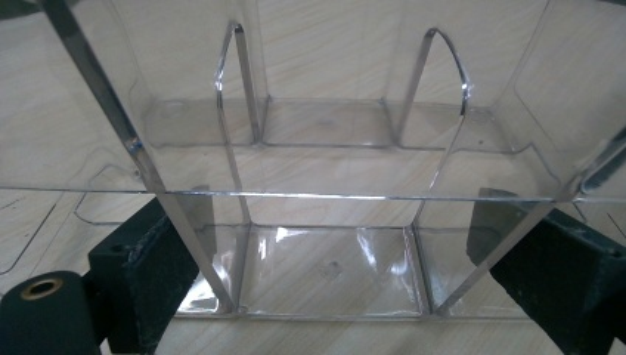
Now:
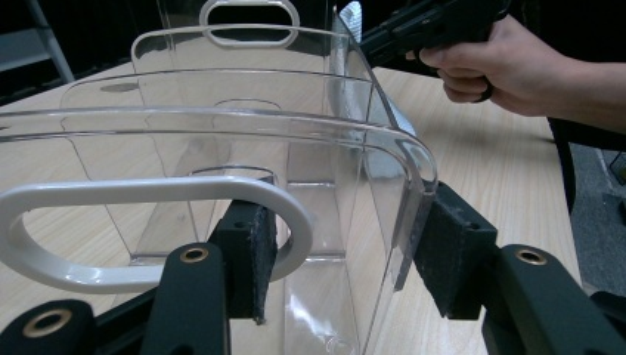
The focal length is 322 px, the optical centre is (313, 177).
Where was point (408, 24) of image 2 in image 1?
out of view
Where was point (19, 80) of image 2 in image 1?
out of view
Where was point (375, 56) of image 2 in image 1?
out of view
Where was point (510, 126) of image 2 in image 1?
out of view
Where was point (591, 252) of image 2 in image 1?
out of view
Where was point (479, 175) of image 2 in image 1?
out of view
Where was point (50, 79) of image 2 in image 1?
out of view
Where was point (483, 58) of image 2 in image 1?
out of view
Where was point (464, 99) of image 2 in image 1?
out of view
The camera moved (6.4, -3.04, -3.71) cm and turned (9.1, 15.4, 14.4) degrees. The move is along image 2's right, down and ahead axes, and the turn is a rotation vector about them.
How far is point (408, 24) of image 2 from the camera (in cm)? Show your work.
Match in image 1: out of view, so can't triangulate
Depth by eye ≈ 25.3 cm
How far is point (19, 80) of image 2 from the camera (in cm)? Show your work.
Match in image 1: out of view, so can't triangulate
Depth by eye ≈ 185.3 cm
